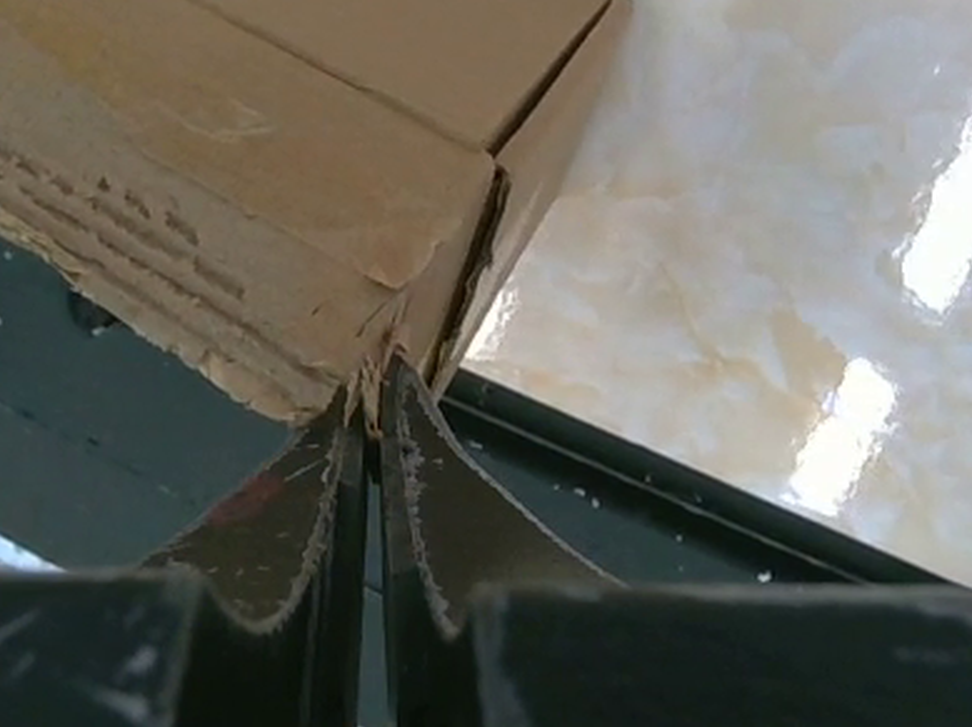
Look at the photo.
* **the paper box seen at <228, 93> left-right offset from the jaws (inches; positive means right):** -0.8
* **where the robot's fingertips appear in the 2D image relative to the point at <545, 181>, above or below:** below
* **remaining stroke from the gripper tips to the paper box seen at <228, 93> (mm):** 29
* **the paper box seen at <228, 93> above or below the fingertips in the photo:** above
